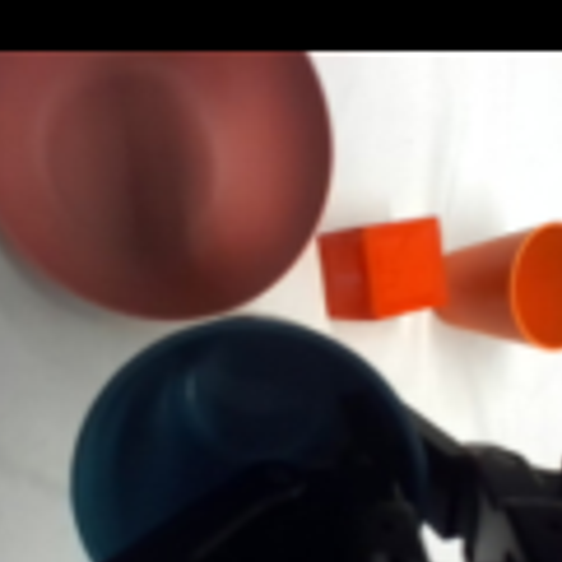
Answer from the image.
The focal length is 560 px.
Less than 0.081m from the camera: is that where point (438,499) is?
Nope.
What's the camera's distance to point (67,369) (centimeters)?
31.1
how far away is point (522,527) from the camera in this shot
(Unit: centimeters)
8.6
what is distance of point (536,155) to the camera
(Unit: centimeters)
45.6
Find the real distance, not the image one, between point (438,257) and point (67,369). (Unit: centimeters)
23.3
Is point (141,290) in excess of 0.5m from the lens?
Nope.
